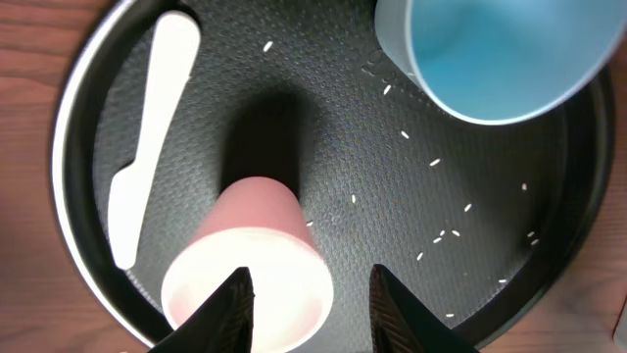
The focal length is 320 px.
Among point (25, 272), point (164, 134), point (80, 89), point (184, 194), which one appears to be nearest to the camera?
point (80, 89)

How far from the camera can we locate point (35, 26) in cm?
17.1

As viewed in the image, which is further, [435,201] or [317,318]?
[435,201]

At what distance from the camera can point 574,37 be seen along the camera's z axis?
118 mm

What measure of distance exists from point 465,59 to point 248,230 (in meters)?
0.138

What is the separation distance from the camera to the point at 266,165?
211 mm

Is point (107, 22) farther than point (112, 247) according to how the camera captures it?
No

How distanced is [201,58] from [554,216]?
0.273m

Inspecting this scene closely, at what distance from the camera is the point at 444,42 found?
0.179m

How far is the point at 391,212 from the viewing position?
232 mm

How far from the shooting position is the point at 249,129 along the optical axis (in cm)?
20.0

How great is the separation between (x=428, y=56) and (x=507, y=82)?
60 mm

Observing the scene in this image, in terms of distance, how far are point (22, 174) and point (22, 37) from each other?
0.087 metres

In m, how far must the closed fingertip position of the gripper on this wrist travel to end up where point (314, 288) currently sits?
0.055

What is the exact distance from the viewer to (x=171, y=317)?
0.144 m

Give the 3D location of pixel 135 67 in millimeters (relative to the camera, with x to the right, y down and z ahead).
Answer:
(-99, -61, 179)

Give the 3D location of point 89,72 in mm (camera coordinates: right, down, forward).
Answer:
(-117, -54, 167)

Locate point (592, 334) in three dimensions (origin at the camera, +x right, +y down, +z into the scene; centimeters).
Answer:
(27.8, 15.8, 31.2)

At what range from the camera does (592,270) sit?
10.84 inches

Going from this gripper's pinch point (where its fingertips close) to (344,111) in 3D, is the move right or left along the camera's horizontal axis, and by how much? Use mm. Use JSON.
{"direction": "right", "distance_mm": 21}

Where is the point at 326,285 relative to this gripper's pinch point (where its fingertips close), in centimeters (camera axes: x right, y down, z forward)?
(0.8, 1.6, 5.1)

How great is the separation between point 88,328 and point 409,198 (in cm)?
28.3

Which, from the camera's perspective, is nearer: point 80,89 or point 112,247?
point 80,89

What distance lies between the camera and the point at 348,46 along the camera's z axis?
18.3 cm

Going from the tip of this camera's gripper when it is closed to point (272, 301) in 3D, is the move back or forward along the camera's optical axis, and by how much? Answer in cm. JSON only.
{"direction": "forward", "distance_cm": 5.4}

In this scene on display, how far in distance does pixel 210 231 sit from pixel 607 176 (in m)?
0.253

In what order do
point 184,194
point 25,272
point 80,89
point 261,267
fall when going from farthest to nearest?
point 25,272, point 184,194, point 80,89, point 261,267
